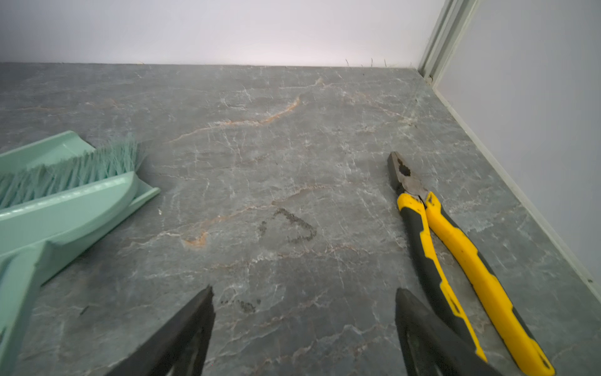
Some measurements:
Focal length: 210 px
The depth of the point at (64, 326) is 13.7 centimetres.
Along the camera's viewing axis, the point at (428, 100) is 32.3 centimetres out.
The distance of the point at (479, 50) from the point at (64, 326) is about 54.9 centimetres.
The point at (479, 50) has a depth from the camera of 33.0 centimetres.
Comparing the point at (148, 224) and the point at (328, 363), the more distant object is the point at (148, 224).
